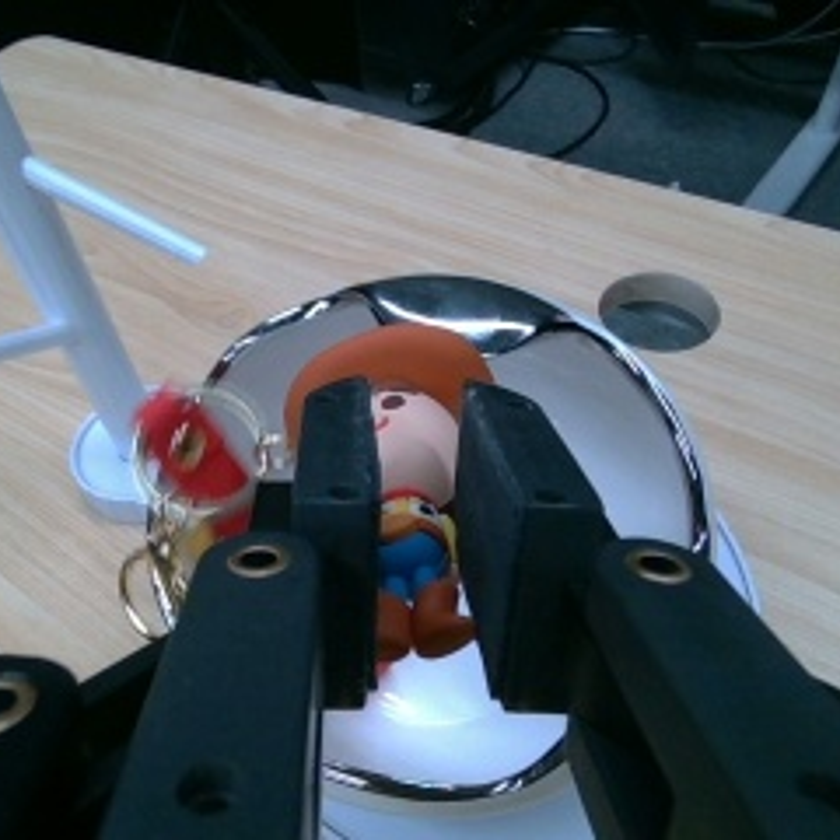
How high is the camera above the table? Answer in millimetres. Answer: 241mm
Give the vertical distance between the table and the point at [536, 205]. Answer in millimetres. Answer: 0mm
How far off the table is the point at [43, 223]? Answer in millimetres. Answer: 121mm
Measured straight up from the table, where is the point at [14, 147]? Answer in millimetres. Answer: 143mm
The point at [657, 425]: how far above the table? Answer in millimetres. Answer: 99mm
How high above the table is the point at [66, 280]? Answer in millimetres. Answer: 101mm
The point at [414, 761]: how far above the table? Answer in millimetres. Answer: 69mm
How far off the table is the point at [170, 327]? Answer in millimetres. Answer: 0mm
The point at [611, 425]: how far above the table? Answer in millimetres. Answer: 92mm
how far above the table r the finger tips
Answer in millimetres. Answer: 148mm
